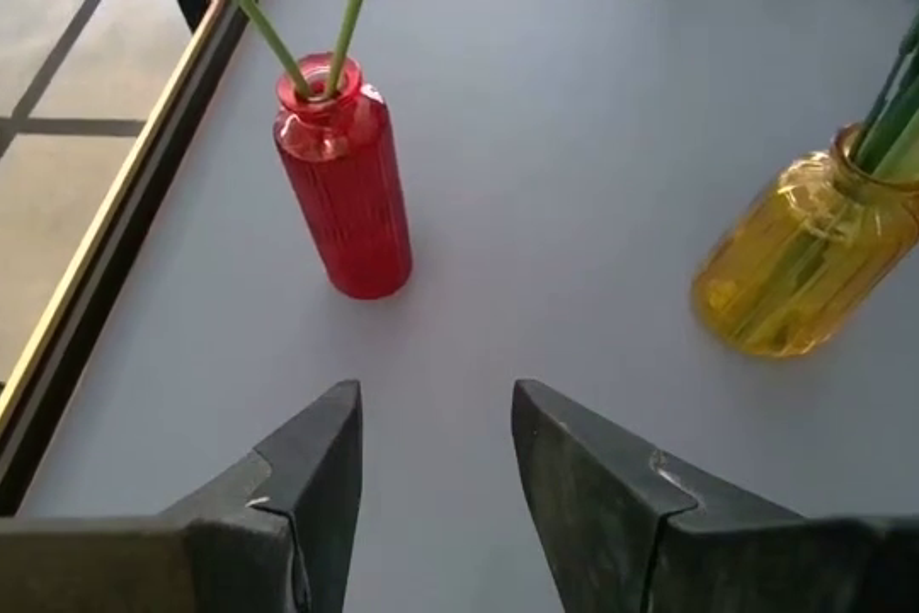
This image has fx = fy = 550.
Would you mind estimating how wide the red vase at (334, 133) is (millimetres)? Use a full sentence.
Width-wise, the red vase at (334, 133) comes in at 48 millimetres.

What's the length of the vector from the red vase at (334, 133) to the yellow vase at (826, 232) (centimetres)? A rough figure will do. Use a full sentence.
The estimated distance from the yellow vase at (826, 232) to the red vase at (334, 133) is 20 centimetres.

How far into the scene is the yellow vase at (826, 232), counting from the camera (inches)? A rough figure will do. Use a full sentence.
The z-distance from the camera to the yellow vase at (826, 232) is 9 inches.

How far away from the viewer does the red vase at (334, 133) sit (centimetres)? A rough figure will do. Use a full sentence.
The red vase at (334, 133) appears at a camera distance of 23 centimetres.

